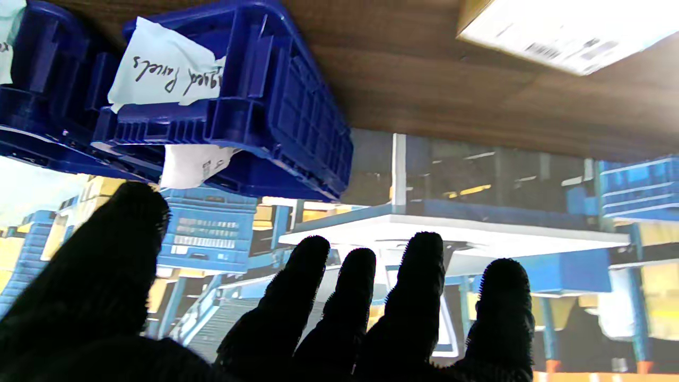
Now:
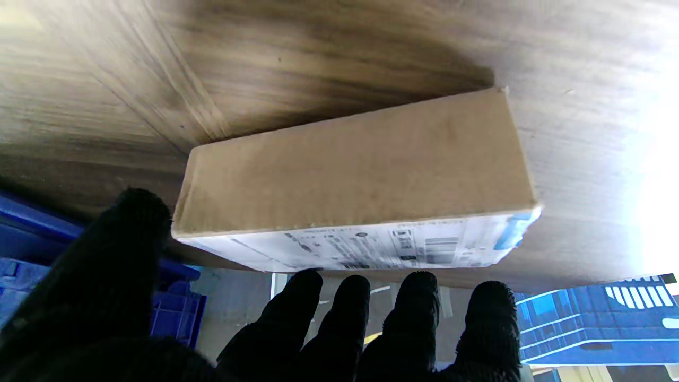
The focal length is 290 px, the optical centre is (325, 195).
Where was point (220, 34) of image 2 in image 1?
out of view
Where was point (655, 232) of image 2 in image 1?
out of view
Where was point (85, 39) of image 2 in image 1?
out of view
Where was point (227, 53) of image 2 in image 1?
out of view
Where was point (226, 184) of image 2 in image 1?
out of view
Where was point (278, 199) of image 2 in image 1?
out of view
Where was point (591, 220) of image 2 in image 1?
out of view
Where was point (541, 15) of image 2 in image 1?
out of view
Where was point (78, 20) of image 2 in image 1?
out of view
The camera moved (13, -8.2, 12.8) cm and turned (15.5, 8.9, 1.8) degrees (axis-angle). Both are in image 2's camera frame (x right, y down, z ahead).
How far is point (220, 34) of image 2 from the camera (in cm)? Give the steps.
Same point in image 1: out of view, so can't triangulate
Depth ≈ 8.7 cm
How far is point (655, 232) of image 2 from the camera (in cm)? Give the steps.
Same point in image 1: out of view, so can't triangulate
Depth ≈ 21.4 cm
